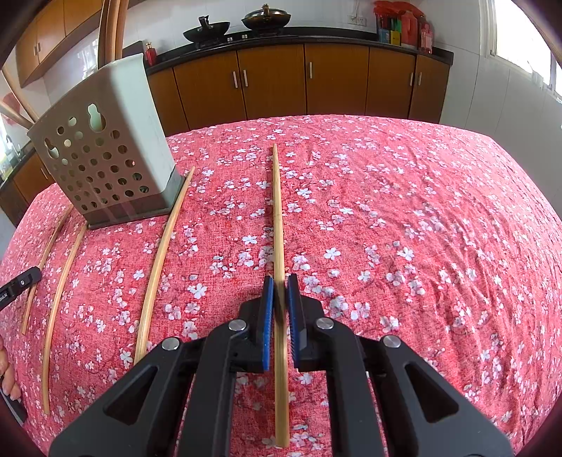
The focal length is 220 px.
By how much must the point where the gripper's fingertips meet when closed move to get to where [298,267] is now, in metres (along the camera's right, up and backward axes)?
(0.011, 0.010, -0.014)

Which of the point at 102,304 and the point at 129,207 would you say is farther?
the point at 129,207

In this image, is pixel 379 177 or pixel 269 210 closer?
pixel 269 210

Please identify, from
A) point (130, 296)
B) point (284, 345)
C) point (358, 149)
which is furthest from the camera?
point (358, 149)

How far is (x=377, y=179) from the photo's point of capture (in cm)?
20.1

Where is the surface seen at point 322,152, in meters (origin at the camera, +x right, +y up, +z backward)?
(0.049, 0.088, -0.236)

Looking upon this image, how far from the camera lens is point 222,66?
96.7 centimetres

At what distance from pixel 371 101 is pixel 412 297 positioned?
60.88 inches

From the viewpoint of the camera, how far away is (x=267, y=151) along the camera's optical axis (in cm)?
24.4

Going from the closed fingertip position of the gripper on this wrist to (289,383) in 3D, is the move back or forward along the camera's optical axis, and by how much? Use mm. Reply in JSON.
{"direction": "back", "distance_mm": 34}

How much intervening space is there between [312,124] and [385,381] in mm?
309

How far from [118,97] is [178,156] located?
0.161m

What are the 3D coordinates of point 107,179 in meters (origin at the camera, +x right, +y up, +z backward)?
(-0.157, 0.045, -0.147)

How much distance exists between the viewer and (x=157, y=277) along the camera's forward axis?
5.46 inches

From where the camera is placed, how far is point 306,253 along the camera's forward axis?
0.491 feet

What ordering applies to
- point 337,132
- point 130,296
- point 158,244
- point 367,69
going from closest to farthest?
1. point 130,296
2. point 158,244
3. point 337,132
4. point 367,69

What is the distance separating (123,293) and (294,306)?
13.9 cm

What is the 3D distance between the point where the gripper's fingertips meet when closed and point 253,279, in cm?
2.2

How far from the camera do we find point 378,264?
138 millimetres

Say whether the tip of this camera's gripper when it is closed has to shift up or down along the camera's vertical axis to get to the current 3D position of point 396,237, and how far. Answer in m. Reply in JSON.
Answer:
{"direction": "up", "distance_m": 0.029}

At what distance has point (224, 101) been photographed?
114.2 centimetres

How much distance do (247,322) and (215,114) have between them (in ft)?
4.618

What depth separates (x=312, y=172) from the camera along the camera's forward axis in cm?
21.1

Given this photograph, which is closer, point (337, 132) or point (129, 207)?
point (129, 207)

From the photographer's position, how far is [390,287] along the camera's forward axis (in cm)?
12.6

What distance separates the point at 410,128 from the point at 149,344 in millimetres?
433

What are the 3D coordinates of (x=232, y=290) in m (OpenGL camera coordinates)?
(-0.032, -0.040, -0.135)
